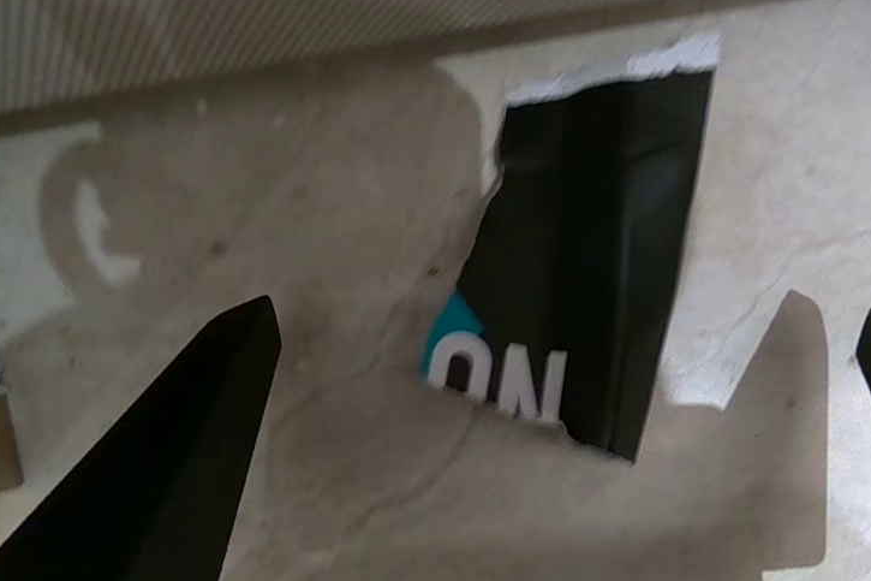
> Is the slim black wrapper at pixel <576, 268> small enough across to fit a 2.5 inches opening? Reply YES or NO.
YES.
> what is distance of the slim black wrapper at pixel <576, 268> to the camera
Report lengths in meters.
Around 0.126 meters.
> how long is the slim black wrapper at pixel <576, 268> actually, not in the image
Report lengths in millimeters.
Around 53 millimeters.
